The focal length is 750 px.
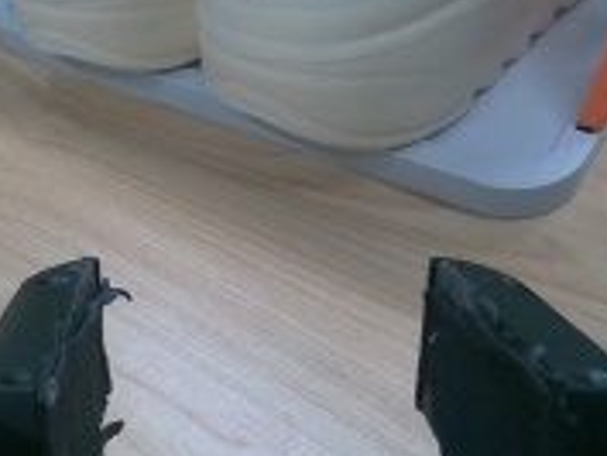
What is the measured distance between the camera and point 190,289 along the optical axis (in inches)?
8.50

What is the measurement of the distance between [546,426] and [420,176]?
15.5cm

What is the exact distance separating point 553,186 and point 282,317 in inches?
3.23

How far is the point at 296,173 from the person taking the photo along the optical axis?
0.242m

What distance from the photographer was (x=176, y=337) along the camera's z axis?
0.673 feet

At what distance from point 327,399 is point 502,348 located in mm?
112

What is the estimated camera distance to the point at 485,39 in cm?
21.9

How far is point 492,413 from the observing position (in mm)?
85

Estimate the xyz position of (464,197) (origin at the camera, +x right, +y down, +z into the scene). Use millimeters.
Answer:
(45, -8, 222)

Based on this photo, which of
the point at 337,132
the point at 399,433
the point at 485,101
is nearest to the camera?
the point at 399,433

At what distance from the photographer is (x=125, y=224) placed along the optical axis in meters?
0.235

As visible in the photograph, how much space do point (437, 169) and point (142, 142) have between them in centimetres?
10.2

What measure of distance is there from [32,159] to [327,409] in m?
0.143

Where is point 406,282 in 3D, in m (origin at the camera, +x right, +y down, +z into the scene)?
(0.028, 0.015, 0.211)

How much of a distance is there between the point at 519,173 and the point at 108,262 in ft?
0.400

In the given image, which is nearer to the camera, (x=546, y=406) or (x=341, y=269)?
(x=546, y=406)

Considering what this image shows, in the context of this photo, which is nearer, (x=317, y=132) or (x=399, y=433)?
(x=399, y=433)

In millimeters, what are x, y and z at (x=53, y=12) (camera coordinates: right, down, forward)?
(-82, -71, 239)

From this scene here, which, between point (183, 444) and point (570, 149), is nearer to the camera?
point (183, 444)

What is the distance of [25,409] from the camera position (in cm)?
6.7

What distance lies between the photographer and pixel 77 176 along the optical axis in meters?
0.250

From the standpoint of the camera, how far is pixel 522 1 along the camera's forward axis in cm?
22.6

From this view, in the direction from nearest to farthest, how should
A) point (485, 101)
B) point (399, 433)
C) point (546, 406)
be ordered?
point (546, 406) → point (399, 433) → point (485, 101)
